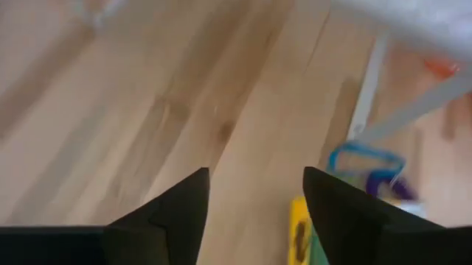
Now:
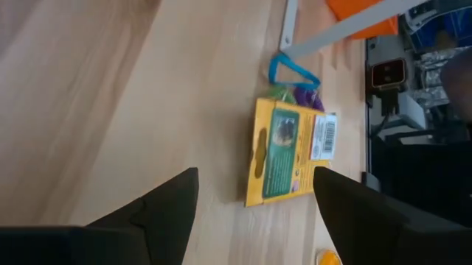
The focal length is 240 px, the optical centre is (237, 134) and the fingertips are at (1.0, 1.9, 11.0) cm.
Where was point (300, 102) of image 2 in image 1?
[371, 191]
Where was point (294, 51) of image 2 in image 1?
[367, 137]
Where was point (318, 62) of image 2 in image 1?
[413, 138]
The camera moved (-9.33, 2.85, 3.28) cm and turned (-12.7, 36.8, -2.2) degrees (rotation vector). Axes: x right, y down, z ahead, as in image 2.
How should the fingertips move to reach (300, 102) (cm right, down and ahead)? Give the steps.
Match in image 1: (371, 191)
Lens distortion: small
Without the rotation = (371, 191) rotated by (12.7, -36.8, 2.2) degrees = (202, 133)
Disparity in x = 202 - 300 = -98 px
Pixels from centre = 202 - 237 = -35 px
Depth = (focal length × move right - pixels from centre × move ahead) / disparity = (240 × (-9.33) - (-35) × 3.28) / (-98) = (-2239.2 - (-114.8)) / (-98) = -2124.4 / (-98) = 21.7 cm
Right of the camera = (x - centre x) × depth / focal length = (300 - 237) × 21.7 / 240 = 5.7 cm
Down from the camera = (y - centre y) × depth / focal length = (102 - 134) × 21.7 / 240 = -2.9 cm
From the fingertips = (right, down, depth) - fingertips = (5.7, -2.9, 21.7) - (1.0, 1.9, 11.0) = (4.7, -4.8, 10.7) cm
Is that point where the fingertips would close? no
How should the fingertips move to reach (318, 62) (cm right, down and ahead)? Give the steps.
Match in image 1: (413, 138)
Lens distortion: small
Without the rotation = (413, 138) rotated by (12.7, -36.8, 2.2) degrees = (236, 90)
Disparity in x = 236 - 318 = -82 px
Pixels from centre = 236 - 237 = -1 px
Depth = (focal length × move right - pixels from centre × move ahead) / disparity = (240 × (-9.33) - (-1) × 3.28) / (-82) = (-2239.2 - (-3.28)) / (-82) = -2235.92 / (-82) = 27.3 cm
Right of the camera = (x - centre x) × depth / focal length = (318 - 237) × 27.3 / 240 = 9.2 cm
Down from the camera = (y - centre y) × depth / focal length = (62 - 134) × 27.3 / 240 = -8.2 cm
From the fingertips = (right, down, depth) - fingertips = (9.2, -8.2, 27.3) - (1.0, 1.9, 11.0) = (8.2, -10.1, 16.3) cm
Is that point where the fingertips would close? no
